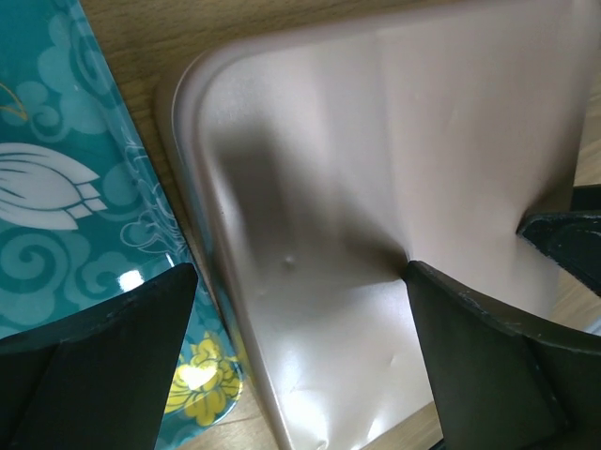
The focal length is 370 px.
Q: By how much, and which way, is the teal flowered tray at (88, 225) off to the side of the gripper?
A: 83 mm to the left or so.
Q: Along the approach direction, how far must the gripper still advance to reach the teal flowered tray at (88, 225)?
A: Approx. 12 mm.
